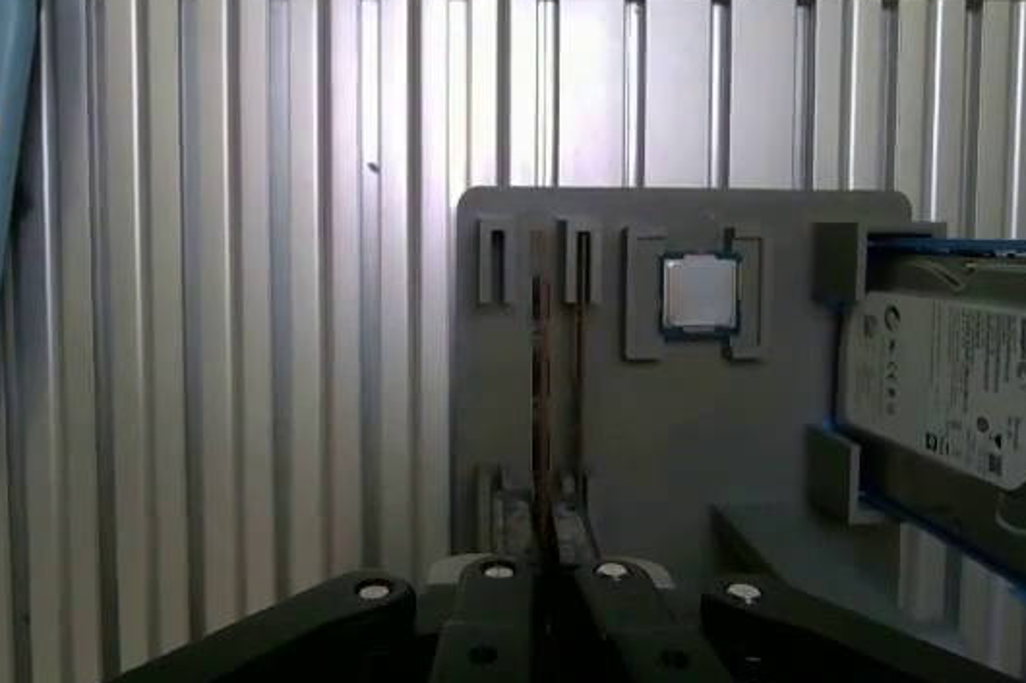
Could you tell me the width of the square silver processor? Report lengths in cm. Digits only.
3.2
what is distance of the square silver processor to the camera
Report lengths in cm. Digits only.
32.8
